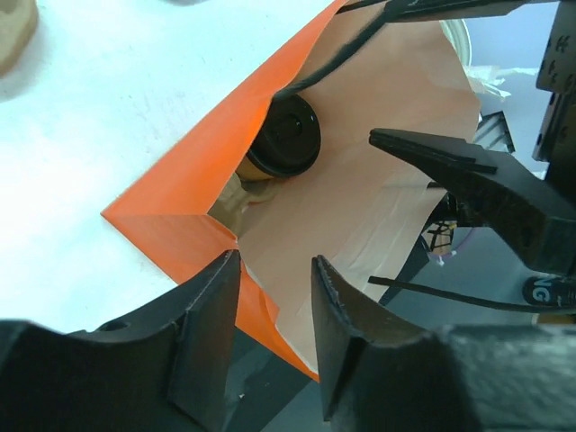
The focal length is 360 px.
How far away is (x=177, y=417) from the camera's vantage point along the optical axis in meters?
0.074

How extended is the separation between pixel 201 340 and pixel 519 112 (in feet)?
2.698

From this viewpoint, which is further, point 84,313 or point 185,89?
point 185,89

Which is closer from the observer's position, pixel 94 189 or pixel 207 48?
pixel 94 189

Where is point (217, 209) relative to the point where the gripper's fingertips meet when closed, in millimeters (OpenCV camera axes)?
(-69, -29, 235)

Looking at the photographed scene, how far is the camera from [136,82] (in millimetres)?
380

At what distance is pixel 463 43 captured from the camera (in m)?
0.430

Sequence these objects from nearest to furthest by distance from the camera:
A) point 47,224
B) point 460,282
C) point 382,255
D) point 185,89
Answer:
point 382,255, point 47,224, point 185,89, point 460,282

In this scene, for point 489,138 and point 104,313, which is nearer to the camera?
point 104,313

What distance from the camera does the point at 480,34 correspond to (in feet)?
2.219

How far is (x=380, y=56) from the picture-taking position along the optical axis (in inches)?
10.37

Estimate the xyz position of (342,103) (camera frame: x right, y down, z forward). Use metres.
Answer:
(0.050, -0.104, 0.317)

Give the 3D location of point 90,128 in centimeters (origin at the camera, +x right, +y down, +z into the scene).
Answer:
(-19.9, -9.4, 35.7)

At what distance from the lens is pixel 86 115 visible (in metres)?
0.355

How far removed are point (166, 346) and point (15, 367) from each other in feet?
0.106

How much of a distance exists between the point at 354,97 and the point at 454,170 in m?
0.167

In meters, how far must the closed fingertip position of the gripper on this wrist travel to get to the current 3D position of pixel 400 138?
0.096

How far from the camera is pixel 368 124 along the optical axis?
0.306 meters

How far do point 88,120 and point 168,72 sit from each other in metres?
0.103

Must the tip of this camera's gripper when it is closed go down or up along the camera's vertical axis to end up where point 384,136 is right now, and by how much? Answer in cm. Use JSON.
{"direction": "up", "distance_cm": 6.3}

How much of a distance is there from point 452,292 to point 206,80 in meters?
0.536

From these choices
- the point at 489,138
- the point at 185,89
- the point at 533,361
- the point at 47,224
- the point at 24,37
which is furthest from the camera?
the point at 489,138

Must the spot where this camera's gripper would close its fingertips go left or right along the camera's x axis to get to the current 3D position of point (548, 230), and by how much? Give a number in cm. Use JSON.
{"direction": "right", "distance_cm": 9.2}

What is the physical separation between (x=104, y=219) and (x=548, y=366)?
0.392 meters

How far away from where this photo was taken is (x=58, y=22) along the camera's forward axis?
345 millimetres

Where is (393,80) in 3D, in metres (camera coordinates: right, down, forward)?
(0.082, -0.107, 0.269)

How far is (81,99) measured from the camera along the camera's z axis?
1.160 ft
